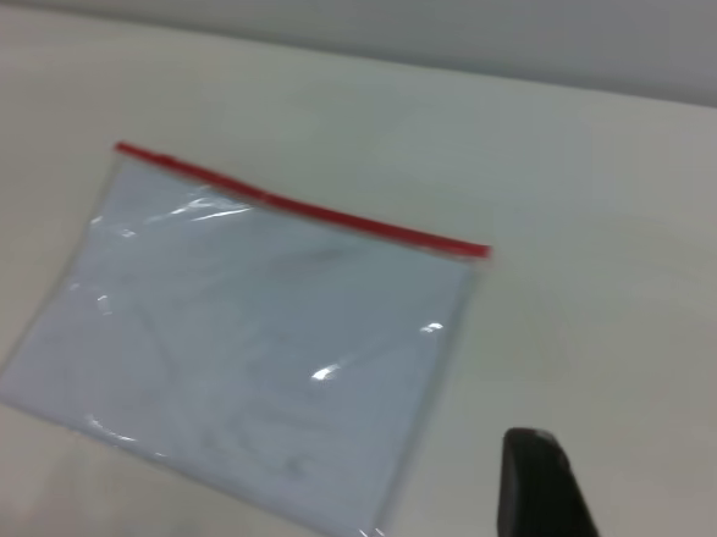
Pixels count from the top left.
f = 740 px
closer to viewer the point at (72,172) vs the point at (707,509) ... The point at (707,509).
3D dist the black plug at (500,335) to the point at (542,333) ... Not in view.
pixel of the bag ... (260,356)
